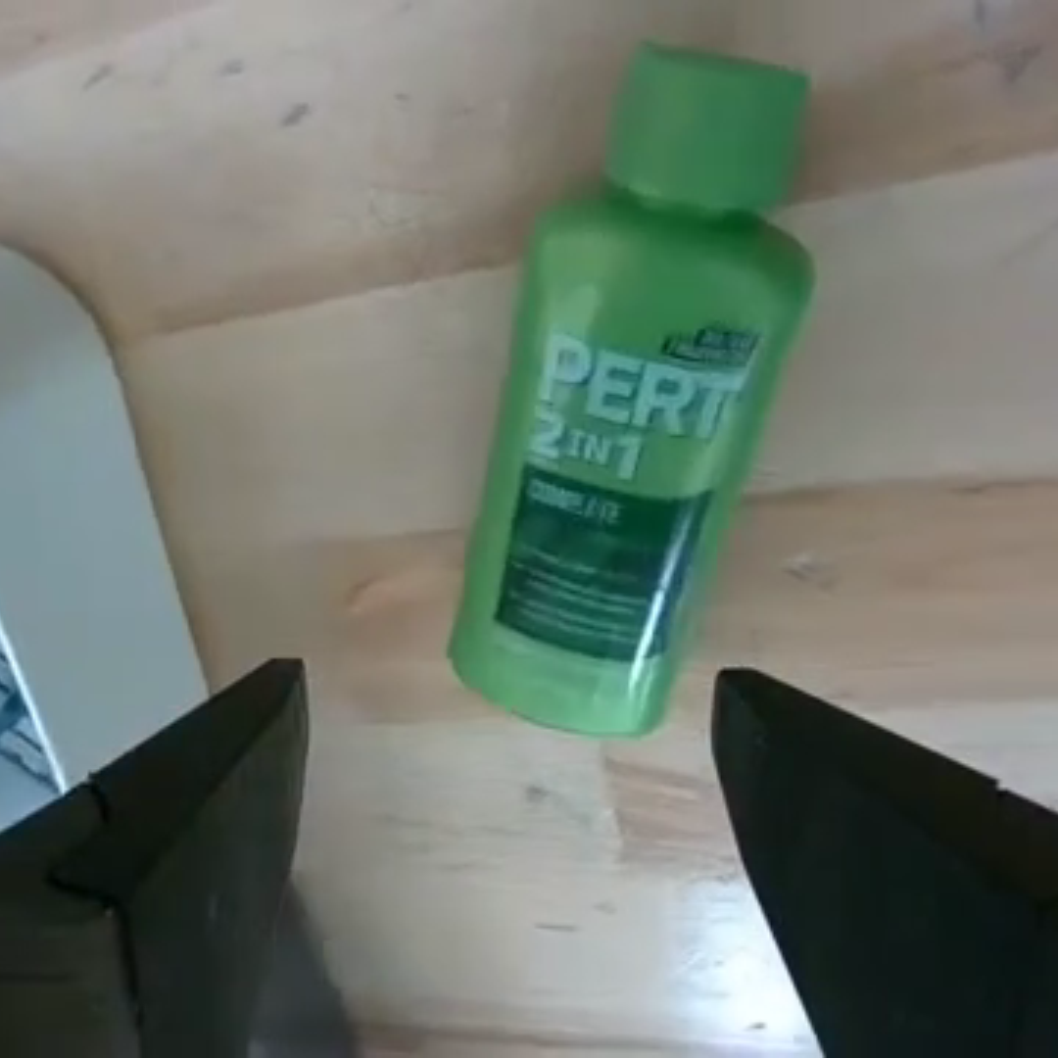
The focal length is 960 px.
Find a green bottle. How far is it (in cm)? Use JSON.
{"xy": [633, 395], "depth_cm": 12.2}
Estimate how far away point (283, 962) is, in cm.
23.1
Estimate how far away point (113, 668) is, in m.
0.169
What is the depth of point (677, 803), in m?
0.187
